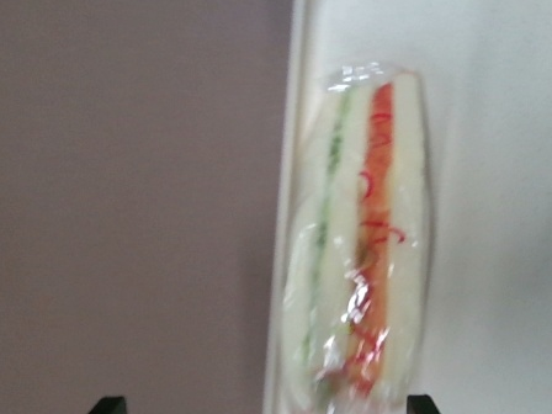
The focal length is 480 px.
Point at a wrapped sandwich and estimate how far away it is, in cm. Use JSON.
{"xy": [356, 255], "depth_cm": 23.7}
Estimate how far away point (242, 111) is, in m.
0.247
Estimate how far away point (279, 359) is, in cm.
27.5
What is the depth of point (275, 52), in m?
0.236
